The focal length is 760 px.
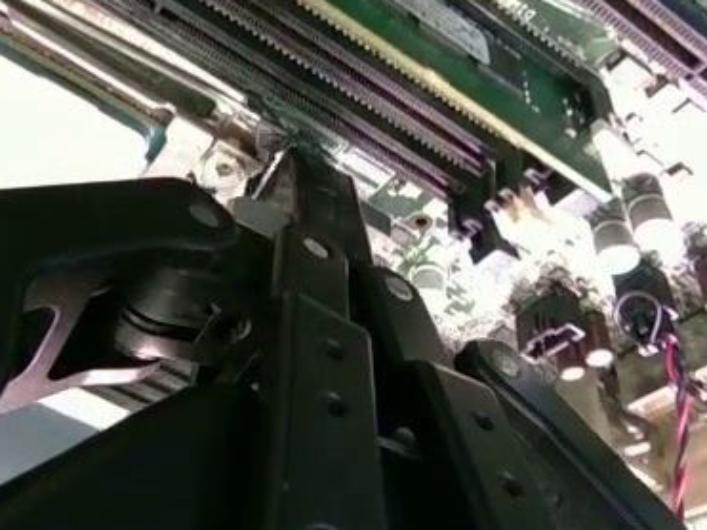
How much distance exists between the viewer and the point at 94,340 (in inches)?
4.27

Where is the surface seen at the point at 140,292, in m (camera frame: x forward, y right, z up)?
(0.108, -0.031, -0.004)

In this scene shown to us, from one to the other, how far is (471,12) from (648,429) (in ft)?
0.382

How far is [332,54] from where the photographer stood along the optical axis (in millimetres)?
139

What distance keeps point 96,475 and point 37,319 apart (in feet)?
0.111

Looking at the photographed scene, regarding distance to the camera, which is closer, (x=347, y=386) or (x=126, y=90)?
(x=347, y=386)

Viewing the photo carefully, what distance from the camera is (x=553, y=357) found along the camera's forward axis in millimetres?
196

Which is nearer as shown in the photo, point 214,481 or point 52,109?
point 214,481

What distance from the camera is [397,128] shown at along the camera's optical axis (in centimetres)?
15.3

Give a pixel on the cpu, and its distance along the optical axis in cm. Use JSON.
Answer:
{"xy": [25, 130], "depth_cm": 14.9}

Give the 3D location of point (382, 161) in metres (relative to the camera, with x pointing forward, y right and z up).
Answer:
(0.156, 0.006, 0.021)

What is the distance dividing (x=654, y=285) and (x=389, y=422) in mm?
93

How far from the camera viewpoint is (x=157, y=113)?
14.9 cm

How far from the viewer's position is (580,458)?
11.0 cm

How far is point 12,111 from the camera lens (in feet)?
0.478

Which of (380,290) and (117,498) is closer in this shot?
(117,498)

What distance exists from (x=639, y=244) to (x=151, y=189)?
0.103 metres

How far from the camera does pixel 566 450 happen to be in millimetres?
111
